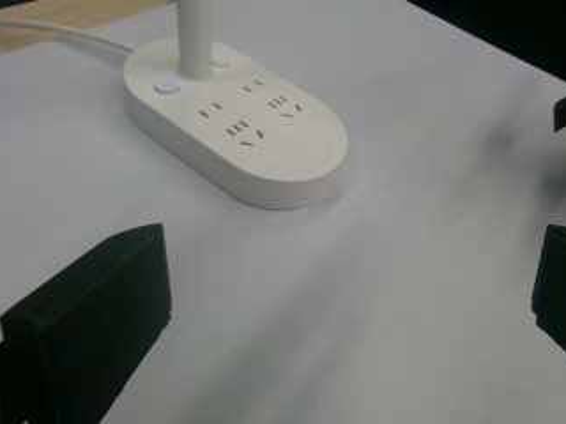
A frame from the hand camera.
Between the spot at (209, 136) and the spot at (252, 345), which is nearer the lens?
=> The spot at (252, 345).
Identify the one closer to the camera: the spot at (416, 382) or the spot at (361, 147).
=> The spot at (416, 382).
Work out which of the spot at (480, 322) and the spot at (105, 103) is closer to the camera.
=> The spot at (480, 322).
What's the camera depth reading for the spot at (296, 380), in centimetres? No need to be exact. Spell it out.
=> Twenty centimetres.
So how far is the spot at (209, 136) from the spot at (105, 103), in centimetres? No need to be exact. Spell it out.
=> Ten centimetres.
